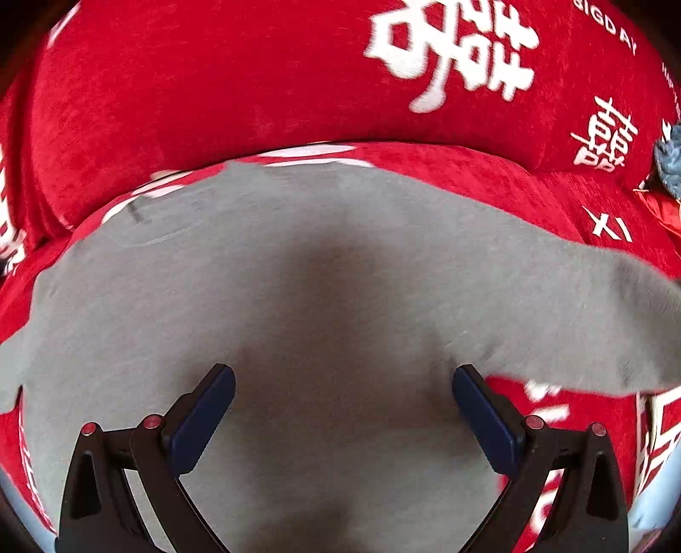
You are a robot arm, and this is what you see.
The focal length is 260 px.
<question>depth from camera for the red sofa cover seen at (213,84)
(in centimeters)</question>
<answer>The estimated depth of the red sofa cover seen at (213,84) from the camera is 15.6 centimeters.</answer>
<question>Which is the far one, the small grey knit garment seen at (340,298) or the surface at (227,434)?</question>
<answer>Between the small grey knit garment seen at (340,298) and the surface at (227,434), the one lying at greater depth is the small grey knit garment seen at (340,298).</answer>
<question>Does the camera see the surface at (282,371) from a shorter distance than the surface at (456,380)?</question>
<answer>no</answer>
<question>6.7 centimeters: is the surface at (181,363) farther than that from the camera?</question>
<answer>yes</answer>
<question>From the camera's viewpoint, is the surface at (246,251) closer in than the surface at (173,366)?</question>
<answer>no</answer>
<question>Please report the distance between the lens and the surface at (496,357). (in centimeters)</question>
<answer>The camera is separated from the surface at (496,357) by 12.2 centimeters.</answer>
